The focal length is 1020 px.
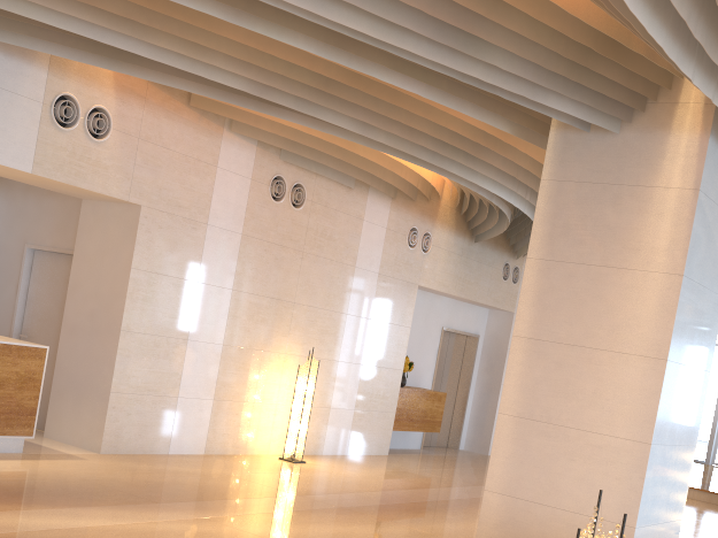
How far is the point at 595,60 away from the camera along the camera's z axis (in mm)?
7267

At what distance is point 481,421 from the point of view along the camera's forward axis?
1824 centimetres

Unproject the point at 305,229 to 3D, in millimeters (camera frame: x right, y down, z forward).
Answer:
(-677, -486, 12903)

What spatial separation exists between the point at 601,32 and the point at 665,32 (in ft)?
4.51

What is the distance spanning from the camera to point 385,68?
24.8 ft

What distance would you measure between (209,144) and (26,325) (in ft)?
9.86

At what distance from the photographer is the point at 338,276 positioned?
44.7 feet

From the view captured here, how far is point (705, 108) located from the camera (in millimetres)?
7550

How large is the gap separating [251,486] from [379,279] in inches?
200

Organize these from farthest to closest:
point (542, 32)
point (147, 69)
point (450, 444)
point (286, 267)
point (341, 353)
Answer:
point (450, 444) → point (341, 353) → point (286, 267) → point (147, 69) → point (542, 32)

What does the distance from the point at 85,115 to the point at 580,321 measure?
16.8 ft

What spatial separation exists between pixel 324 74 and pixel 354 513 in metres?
4.01

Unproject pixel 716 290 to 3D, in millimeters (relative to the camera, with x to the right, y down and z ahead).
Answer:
(2867, 174, 8207)

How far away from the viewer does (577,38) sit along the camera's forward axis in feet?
22.9

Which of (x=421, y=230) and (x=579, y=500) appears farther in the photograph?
(x=421, y=230)

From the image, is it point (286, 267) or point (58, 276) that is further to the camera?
point (286, 267)

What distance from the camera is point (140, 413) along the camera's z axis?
427 inches

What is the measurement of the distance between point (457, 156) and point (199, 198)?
2874 mm

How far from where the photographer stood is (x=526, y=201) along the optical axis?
12552 millimetres

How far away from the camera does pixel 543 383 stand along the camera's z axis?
310 inches

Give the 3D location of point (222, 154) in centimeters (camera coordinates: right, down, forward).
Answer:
(-152, -125, 1152)

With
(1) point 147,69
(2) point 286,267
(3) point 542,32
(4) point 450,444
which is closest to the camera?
(3) point 542,32

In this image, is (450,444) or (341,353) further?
(450,444)
